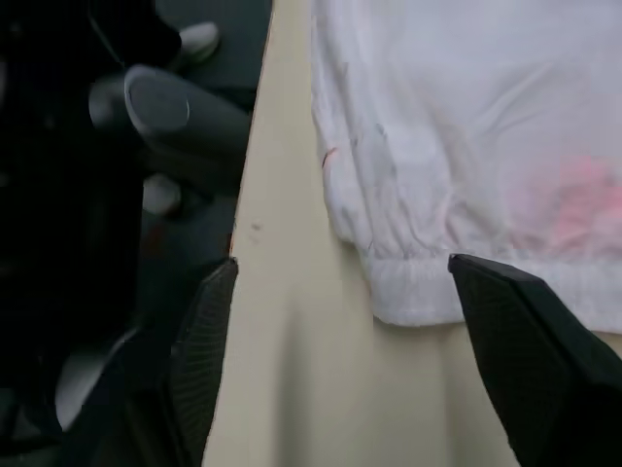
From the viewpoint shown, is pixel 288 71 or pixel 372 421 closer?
pixel 372 421

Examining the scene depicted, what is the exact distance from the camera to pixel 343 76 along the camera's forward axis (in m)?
0.187

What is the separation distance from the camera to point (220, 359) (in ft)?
0.287

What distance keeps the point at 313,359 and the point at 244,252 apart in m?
0.057

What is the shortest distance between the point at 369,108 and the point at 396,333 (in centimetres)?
10.0

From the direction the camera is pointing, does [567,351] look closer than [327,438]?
Yes

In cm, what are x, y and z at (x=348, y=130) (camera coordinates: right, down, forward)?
(1.9, -4.7, 17.8)

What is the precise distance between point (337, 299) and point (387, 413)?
4.6 cm

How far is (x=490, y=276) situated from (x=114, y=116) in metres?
0.369

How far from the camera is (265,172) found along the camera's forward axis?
0.188m

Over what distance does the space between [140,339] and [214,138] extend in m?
0.382

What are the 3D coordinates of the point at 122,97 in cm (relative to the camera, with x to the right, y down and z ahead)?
(-16.8, -12.3, 34.9)

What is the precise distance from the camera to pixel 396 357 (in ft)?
0.469

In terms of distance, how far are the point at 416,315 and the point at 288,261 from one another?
59mm

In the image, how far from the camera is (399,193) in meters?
0.147

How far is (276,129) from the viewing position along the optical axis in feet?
0.645

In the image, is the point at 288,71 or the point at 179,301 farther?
the point at 288,71

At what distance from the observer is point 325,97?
192mm

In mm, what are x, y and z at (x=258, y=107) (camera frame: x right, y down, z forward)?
(-26, -67, 205)

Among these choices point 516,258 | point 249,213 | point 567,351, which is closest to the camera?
point 567,351

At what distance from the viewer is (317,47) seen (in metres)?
0.208

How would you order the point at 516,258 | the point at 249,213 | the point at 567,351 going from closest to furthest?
the point at 567,351 → the point at 516,258 → the point at 249,213

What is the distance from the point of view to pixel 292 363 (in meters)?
0.152
